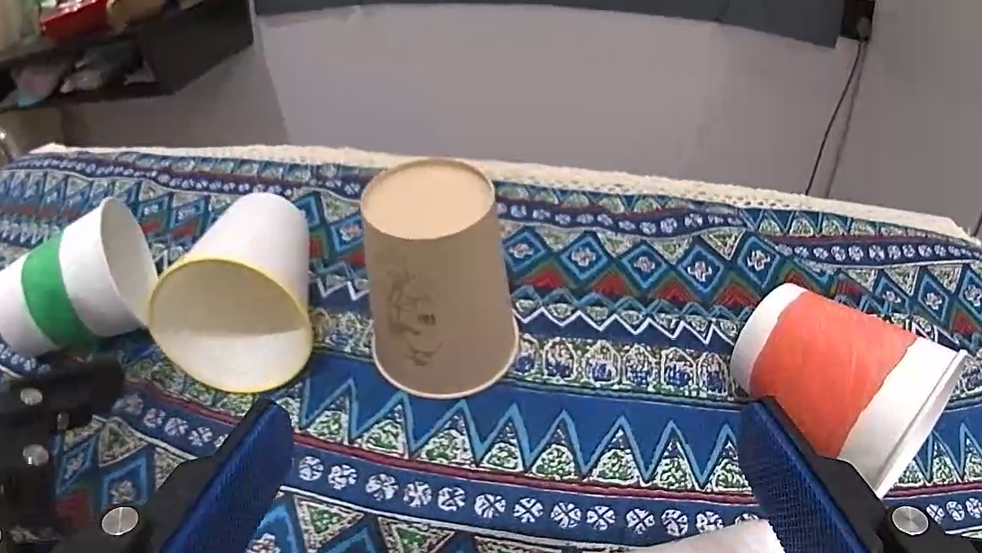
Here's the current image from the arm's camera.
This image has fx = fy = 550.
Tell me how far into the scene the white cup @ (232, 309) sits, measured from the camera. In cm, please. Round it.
Depth: 22 cm.
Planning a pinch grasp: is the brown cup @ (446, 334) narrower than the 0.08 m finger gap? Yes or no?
yes
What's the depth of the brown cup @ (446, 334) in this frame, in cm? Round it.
Estimated at 22 cm.
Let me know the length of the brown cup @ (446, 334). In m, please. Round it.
Probably 0.10 m.
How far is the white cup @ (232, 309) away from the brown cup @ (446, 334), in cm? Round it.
I get 10 cm.
